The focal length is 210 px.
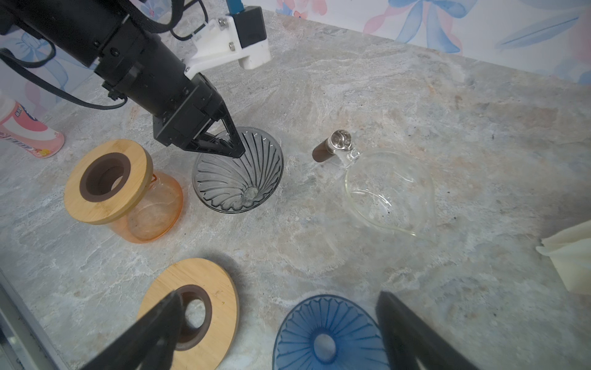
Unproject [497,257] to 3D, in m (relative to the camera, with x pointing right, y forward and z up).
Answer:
(0.262, 0.248, -0.082)

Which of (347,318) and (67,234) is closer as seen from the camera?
(347,318)

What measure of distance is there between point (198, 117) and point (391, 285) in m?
0.28

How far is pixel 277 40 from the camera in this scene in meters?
0.47

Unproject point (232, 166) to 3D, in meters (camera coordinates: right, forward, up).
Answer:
(-0.067, 0.290, 0.023)

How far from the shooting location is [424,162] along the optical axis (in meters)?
0.31

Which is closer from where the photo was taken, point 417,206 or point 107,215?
point 107,215

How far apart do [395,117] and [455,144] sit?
0.10m

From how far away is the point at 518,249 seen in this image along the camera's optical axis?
0.25m

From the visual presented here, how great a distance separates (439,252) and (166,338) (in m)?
0.30

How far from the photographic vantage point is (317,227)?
0.29 m

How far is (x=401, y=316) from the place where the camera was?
0.07 m

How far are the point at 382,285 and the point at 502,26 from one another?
0.45 m

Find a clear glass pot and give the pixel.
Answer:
(390, 192)

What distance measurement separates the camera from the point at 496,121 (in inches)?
12.72

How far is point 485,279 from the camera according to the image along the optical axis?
24.0 cm

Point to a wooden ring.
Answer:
(191, 307)

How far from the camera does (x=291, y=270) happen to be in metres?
0.27

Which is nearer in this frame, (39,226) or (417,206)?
(417,206)
